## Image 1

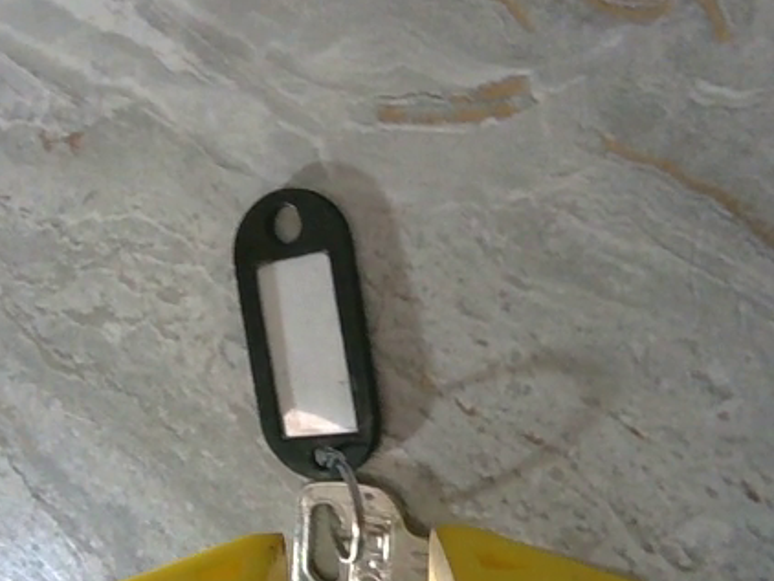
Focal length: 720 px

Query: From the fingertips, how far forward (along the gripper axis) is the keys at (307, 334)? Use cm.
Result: Something like 3.7 cm.
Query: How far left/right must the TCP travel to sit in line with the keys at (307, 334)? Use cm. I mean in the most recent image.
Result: Roughly 0.8 cm to the left for the keys at (307, 334).
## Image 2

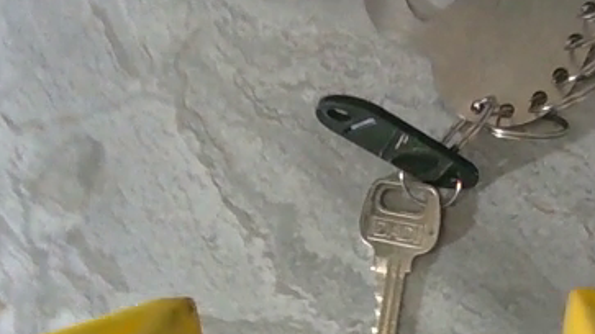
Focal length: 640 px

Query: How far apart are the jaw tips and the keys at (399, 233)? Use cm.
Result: That's about 8.8 cm.
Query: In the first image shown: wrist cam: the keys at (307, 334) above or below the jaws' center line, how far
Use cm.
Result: Moving 1.4 cm up aligns it.
